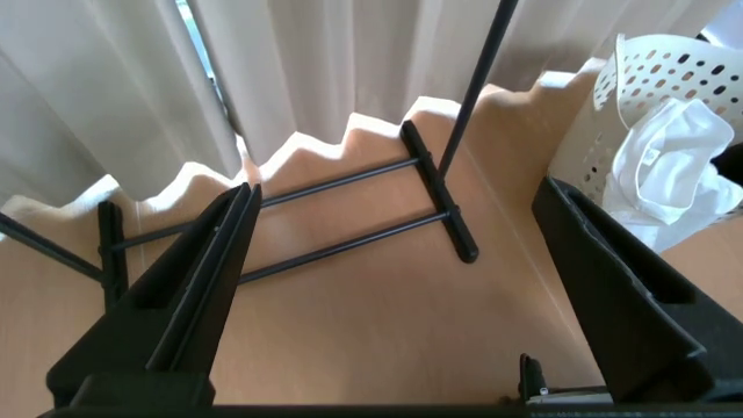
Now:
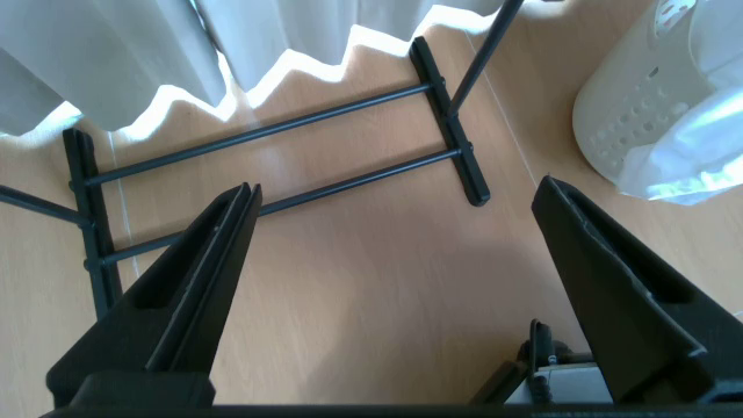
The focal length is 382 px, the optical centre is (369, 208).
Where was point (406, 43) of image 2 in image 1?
[397, 126]
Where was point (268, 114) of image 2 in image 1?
[278, 186]
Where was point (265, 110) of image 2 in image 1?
[275, 183]
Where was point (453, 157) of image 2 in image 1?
[443, 219]
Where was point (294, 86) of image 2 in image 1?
[300, 163]
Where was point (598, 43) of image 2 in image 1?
[562, 123]
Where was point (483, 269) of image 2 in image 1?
[478, 322]
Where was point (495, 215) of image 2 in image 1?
[485, 270]
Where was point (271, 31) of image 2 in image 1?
[282, 118]
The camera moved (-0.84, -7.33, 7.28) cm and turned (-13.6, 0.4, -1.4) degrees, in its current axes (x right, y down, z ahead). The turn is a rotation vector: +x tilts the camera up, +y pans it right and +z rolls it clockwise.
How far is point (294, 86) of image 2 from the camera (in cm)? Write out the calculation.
Match in image 1: (300, 163)
Lens distortion: small
Without the rotation = (300, 163) rotated by (13.6, -0.4, 1.4) degrees = (295, 65)
Shift in y = 65 − 86 = -21 px
Pixels from centre = 65 − 208 = -143 px
Depth = (focal length × move down − pixels from centre × move ahead) / shift = (382 × (-7.33) − (-143) × 7.28) / (-21) = (-2800.06 − (-1041.04)) / (-21) = -1759.02 / (-21) = 83.8 cm
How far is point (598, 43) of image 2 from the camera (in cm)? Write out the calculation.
Match in image 1: (562, 123)
Lens distortion: small
Without the rotation = (562, 123) rotated by (13.6, -0.4, 1.4) degrees = (578, 26)
Shift in x = 578 − 598 = -20 px
Pixels from centre = 578 − 369 = 209 px
Depth = (focal length × move right − pixels from centre × move ahead) / shift = (382 × (-0.84) − 209 × 7.28) / (-20) = (-320.88 − 1521.52) / (-20) = -1842.4 / (-20) = 92.1 cm
